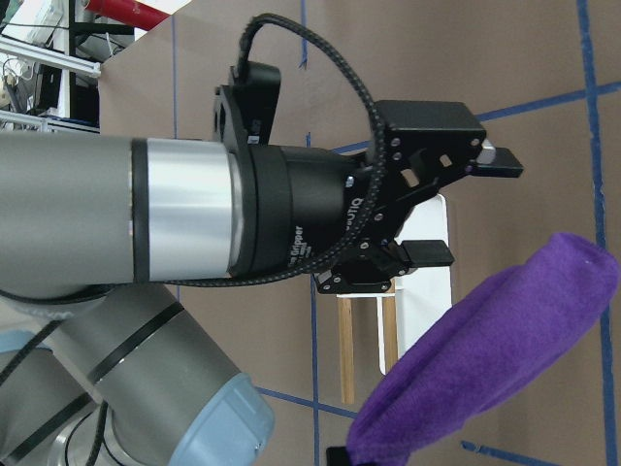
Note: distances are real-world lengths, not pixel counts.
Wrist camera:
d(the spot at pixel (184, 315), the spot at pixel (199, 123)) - 0.728m
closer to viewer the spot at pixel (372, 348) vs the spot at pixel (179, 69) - the spot at pixel (372, 348)
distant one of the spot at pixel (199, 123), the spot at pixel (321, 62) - the spot at pixel (199, 123)
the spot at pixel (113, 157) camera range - 0.217m
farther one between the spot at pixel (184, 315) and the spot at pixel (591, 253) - the spot at pixel (184, 315)
